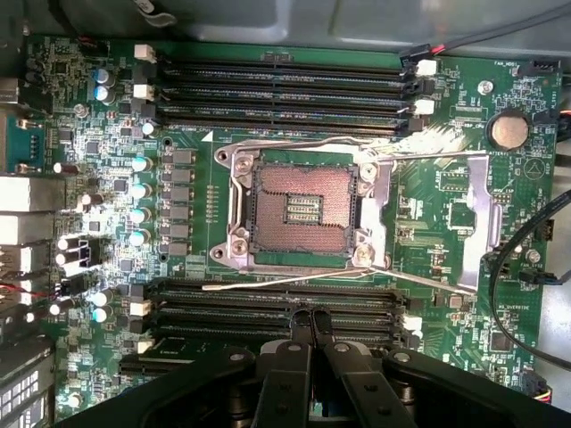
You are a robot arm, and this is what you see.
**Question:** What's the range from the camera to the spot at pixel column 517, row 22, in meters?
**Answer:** 0.159

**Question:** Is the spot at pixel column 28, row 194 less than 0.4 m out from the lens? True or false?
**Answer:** True.

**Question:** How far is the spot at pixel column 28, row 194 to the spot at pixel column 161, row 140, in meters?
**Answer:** 0.071

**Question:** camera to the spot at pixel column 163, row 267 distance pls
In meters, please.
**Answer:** 0.203

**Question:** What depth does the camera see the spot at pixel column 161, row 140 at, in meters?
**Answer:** 0.199

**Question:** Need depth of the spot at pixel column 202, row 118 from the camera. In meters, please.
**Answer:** 0.194

